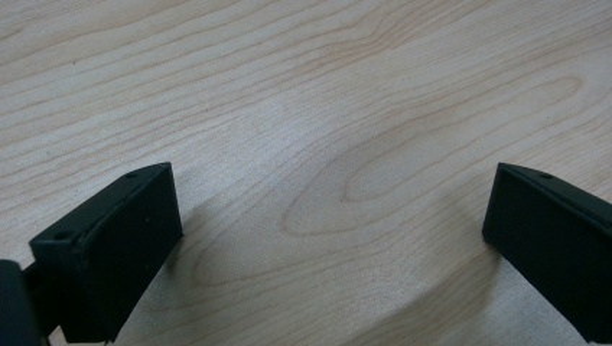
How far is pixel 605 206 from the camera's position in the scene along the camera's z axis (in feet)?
0.202

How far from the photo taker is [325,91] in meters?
0.121

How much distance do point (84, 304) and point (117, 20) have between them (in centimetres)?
12.5

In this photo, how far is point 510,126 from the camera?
0.381 feet

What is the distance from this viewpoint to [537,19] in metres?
0.138

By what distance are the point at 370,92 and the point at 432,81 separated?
0.026m

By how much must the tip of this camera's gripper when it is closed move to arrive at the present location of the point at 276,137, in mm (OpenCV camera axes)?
(-21, -15, 1)

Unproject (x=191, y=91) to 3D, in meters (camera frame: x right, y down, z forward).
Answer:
(-0.044, -0.031, 0.120)

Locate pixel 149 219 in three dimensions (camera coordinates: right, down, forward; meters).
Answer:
(-0.036, 0.011, 0.072)

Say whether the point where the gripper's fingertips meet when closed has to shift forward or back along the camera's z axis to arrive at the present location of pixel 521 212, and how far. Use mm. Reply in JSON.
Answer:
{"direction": "back", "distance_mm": 38}

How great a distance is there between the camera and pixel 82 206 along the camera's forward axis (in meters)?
0.064

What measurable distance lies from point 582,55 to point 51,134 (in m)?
0.210

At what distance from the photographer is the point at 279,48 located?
0.424 ft

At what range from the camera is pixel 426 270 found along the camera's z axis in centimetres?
9.6

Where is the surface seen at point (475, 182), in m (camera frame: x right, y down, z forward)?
(0.058, 0.003, 0.107)

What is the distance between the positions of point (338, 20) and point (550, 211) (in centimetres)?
10.9

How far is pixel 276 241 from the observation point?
0.099 metres

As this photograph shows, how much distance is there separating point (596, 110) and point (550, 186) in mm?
82

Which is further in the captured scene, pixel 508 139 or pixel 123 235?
pixel 508 139

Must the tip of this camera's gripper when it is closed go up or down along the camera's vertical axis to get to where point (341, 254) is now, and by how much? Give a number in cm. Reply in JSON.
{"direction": "down", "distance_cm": 2.3}

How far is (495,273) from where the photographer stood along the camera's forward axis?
0.096 metres

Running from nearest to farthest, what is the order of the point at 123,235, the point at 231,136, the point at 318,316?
the point at 123,235 < the point at 318,316 < the point at 231,136

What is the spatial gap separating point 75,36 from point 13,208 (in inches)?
2.91

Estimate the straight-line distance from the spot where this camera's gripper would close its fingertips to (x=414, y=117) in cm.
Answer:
3.9

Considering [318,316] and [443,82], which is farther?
[443,82]

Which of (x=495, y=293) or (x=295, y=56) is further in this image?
(x=295, y=56)

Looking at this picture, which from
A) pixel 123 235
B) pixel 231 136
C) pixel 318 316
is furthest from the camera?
pixel 231 136
